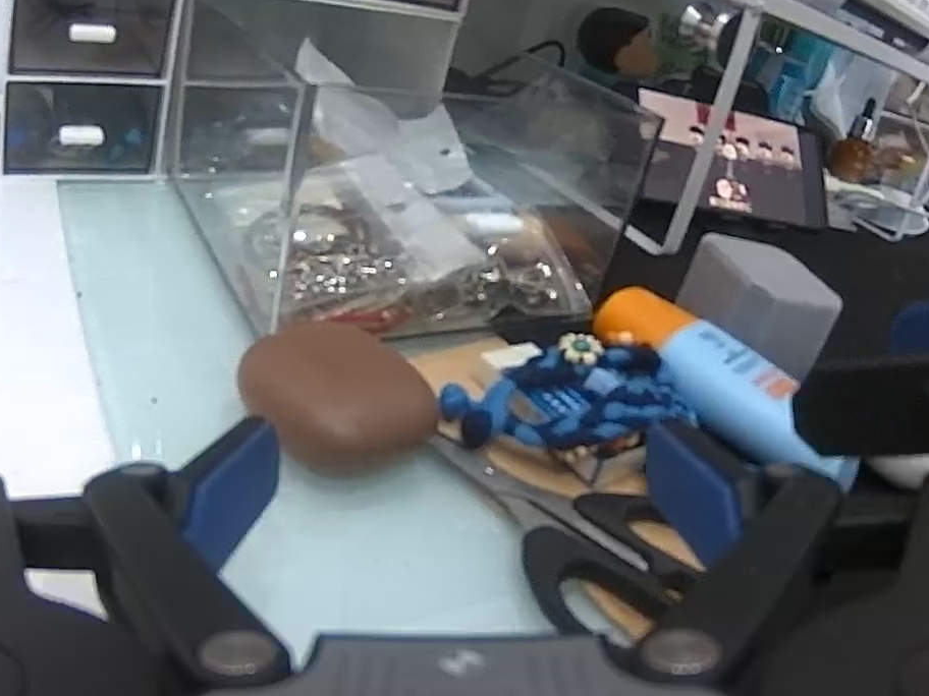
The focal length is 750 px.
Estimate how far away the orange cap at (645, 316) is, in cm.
27.1
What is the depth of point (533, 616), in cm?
16.4
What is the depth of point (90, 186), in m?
0.312
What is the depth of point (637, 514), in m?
0.198
